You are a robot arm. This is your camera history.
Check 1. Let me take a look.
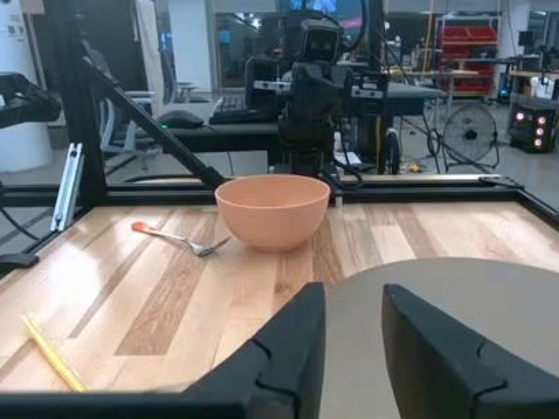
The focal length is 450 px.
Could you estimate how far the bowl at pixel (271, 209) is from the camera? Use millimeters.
524
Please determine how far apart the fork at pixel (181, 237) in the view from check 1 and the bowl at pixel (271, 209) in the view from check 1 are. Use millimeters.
162
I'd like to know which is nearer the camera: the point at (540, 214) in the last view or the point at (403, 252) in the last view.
point at (403, 252) in the last view
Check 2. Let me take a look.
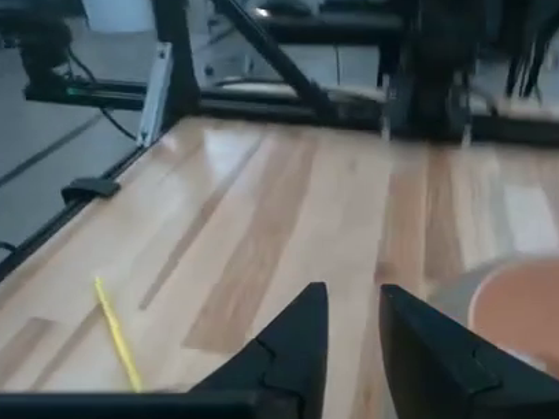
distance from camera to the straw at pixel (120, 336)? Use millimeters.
343
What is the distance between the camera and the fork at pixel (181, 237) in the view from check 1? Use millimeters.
620
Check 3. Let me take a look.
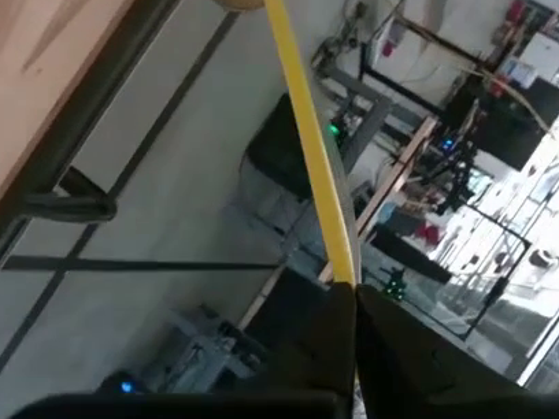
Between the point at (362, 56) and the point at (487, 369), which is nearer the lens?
point at (487, 369)
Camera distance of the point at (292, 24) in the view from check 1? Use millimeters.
626
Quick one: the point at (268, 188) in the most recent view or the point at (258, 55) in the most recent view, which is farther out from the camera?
point at (268, 188) in the most recent view
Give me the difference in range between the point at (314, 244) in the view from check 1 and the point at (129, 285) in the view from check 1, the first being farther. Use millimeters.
91
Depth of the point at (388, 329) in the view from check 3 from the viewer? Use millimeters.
78
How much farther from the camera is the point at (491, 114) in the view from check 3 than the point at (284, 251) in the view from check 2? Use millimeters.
2298
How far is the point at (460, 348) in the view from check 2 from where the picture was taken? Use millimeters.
69
